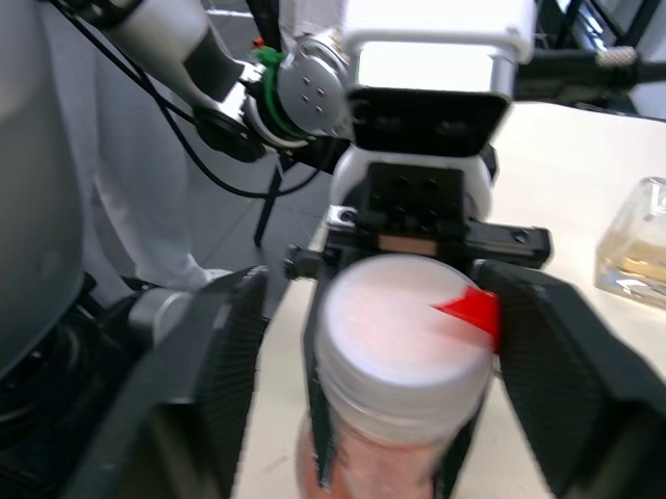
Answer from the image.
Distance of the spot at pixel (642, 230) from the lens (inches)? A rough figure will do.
The camera is 12 in from the spot at pixel (642, 230).
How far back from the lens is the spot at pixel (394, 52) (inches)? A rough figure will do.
About 4 in.
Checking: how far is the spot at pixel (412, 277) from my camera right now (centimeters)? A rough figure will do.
Close to 10 cm.
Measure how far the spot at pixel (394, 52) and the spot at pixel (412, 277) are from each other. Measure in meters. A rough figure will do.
Somewhere around 0.05 m.
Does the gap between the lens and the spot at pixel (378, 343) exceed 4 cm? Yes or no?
yes
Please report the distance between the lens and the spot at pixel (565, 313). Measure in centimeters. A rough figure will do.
7 cm.
